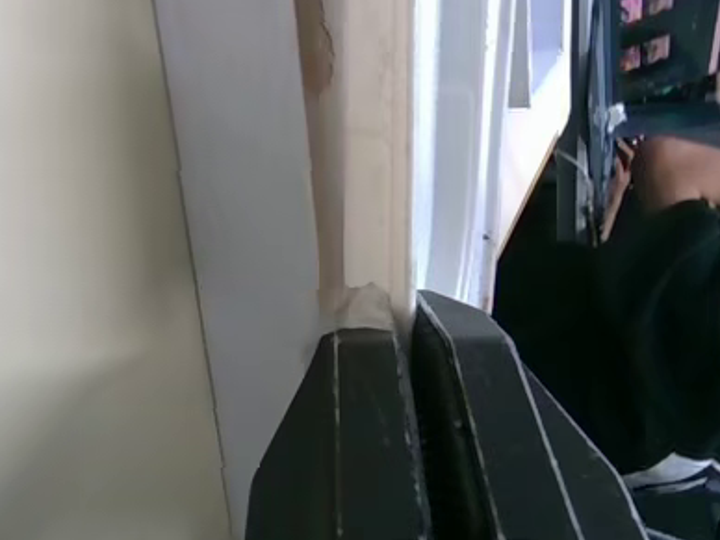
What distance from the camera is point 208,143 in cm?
10.2

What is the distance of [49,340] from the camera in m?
0.089

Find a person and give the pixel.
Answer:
[709, 318]

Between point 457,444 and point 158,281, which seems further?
point 158,281

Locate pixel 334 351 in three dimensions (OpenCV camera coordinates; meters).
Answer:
(-0.003, 0.008, 0.075)

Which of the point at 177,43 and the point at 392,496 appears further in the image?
the point at 177,43

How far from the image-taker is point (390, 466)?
0.063 m

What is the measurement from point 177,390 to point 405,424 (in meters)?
0.056

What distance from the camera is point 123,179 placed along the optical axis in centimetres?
9.9

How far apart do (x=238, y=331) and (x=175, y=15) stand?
0.152 ft

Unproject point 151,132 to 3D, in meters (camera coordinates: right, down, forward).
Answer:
(-0.029, -0.019, 0.101)

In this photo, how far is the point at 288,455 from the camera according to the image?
0.066 m

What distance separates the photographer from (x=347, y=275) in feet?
0.291

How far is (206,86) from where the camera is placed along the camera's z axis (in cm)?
9.9

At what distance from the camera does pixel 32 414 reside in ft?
0.287

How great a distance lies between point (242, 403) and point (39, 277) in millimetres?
40
